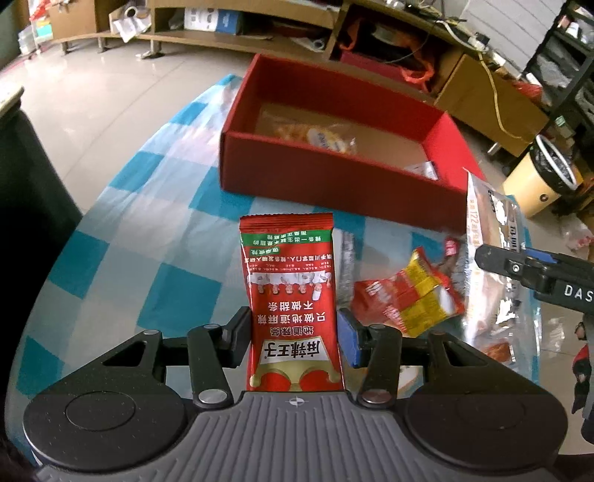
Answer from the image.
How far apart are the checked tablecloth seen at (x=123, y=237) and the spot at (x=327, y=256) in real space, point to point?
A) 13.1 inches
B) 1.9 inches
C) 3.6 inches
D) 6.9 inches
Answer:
D) 6.9 inches
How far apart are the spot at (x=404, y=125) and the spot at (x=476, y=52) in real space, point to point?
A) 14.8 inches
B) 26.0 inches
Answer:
B) 26.0 inches
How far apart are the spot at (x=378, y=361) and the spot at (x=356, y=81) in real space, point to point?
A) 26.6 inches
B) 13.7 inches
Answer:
B) 13.7 inches
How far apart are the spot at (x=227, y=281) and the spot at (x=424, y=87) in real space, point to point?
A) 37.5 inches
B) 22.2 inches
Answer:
A) 37.5 inches
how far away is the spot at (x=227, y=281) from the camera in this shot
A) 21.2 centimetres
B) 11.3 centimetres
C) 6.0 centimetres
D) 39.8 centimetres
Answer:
A) 21.2 centimetres
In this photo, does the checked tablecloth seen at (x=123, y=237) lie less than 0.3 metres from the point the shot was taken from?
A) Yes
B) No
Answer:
A) Yes
